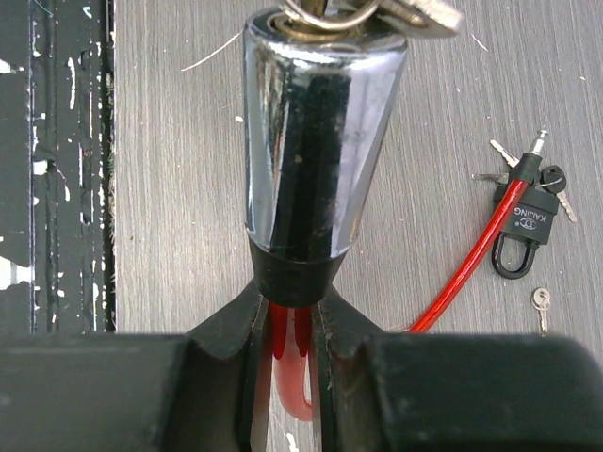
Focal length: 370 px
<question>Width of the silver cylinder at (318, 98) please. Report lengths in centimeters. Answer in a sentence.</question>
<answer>The silver cylinder at (318, 98) has a width of 2.4 centimeters.</answer>
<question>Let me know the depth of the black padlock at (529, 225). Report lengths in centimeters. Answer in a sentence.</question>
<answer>The range from the camera to the black padlock at (529, 225) is 34.9 centimeters.</answer>
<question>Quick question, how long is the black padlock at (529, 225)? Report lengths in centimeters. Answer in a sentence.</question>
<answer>Physically, the black padlock at (529, 225) is about 9.2 centimeters in length.</answer>
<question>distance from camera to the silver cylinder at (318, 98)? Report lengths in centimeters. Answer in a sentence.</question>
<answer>Looking through the camera, the silver cylinder at (318, 98) is about 5.4 centimeters away.</answer>
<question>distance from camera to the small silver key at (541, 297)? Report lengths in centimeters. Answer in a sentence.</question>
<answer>The small silver key at (541, 297) sits 36.8 centimeters from the camera.</answer>
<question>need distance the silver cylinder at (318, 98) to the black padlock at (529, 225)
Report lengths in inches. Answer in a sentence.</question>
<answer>The black padlock at (529, 225) lies at a distance from the silver cylinder at (318, 98) of about 14.5 inches.</answer>
